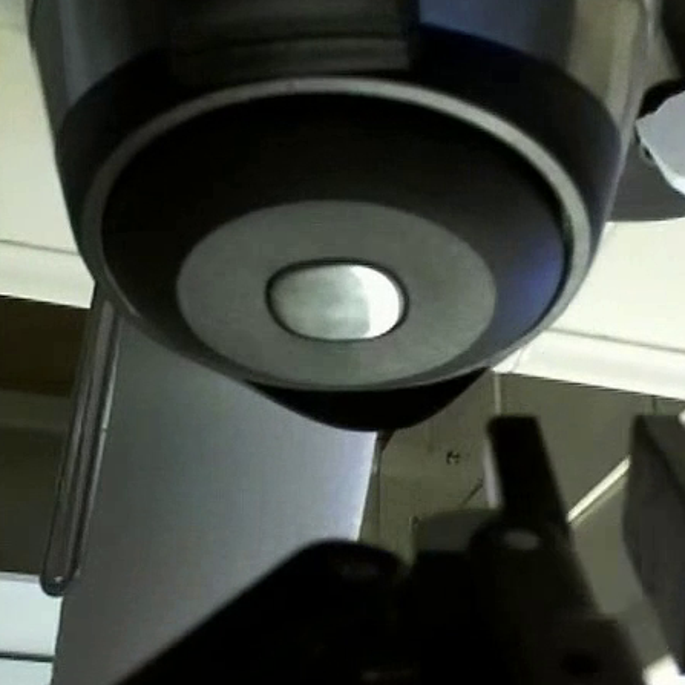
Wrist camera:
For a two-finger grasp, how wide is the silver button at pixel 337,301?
2.6 cm
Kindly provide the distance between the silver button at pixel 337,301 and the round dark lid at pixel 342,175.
3.5 cm
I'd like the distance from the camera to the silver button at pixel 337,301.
22.3 cm
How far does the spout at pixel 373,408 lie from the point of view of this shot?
27.2 cm
